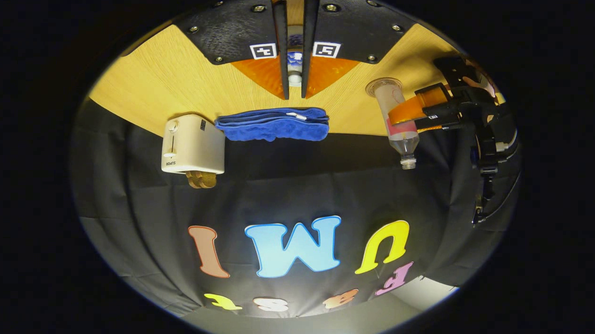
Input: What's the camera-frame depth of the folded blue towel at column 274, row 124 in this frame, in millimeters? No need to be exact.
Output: 413 mm
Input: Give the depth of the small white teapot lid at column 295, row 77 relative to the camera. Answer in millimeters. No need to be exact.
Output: 104 mm
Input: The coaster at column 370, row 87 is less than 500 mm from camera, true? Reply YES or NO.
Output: YES
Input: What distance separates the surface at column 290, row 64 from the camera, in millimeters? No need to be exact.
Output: 90 mm
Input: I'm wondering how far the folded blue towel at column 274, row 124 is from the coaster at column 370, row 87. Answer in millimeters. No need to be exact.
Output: 280 mm
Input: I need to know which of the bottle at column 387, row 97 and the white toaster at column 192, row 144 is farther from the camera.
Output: The white toaster
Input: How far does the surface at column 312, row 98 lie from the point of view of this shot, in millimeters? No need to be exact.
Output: 322 mm
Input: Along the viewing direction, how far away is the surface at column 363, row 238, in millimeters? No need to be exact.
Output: 544 mm
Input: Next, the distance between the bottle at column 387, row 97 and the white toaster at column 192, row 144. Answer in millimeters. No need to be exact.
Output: 447 mm
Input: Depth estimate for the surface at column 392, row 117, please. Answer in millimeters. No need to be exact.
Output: 205 mm
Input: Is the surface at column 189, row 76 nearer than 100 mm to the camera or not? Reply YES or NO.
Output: NO
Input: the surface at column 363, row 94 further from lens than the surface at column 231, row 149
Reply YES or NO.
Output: NO
